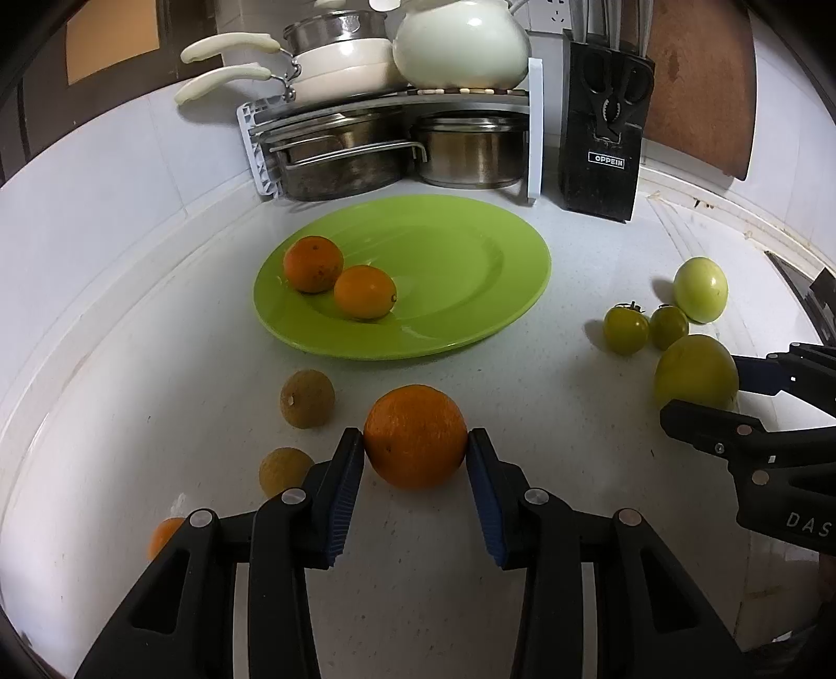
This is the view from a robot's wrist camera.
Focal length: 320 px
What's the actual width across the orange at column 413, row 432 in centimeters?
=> I'd say 3.7 cm.
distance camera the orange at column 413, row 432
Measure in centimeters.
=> About 10.8 cm.
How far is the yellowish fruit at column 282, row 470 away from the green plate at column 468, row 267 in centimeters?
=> Estimated: 18.1 cm.
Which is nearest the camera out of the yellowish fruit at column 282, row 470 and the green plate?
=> It looks like the yellowish fruit is nearer.
